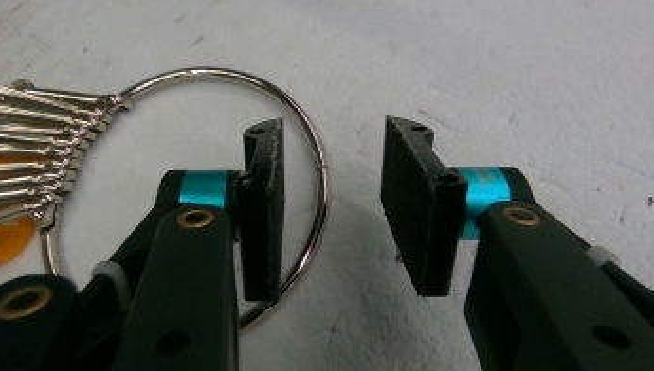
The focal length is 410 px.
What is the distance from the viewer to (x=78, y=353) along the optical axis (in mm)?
52

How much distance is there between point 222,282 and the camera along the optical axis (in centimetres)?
5.8

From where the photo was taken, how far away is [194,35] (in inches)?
5.84

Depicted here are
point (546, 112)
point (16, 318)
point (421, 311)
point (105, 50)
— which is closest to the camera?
point (16, 318)

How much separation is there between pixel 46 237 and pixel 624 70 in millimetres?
180

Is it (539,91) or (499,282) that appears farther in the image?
(539,91)

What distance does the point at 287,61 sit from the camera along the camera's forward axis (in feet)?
0.460

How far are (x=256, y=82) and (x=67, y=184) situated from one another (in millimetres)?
67

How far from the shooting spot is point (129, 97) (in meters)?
0.136

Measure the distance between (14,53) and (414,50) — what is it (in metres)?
0.151

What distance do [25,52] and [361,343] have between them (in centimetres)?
16.1

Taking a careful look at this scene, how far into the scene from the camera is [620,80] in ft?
0.425

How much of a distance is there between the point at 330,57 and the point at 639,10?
104 millimetres

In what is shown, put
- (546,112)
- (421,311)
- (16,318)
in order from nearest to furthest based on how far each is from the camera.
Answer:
(16,318), (421,311), (546,112)

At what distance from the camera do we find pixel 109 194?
0.121 meters

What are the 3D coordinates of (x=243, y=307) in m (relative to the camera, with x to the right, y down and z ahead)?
(-0.021, 0.031, 0.104)

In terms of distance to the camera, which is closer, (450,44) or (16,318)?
(16,318)

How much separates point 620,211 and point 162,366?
116 millimetres

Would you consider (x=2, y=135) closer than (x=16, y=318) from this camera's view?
No

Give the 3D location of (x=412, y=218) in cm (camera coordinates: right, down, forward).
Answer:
(1.7, 0.7, 8.5)

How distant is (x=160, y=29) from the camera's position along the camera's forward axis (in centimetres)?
15.1

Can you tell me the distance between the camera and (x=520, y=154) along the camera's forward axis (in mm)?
120

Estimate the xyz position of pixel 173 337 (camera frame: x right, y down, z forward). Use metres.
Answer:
(-0.019, 0.019, 0.050)
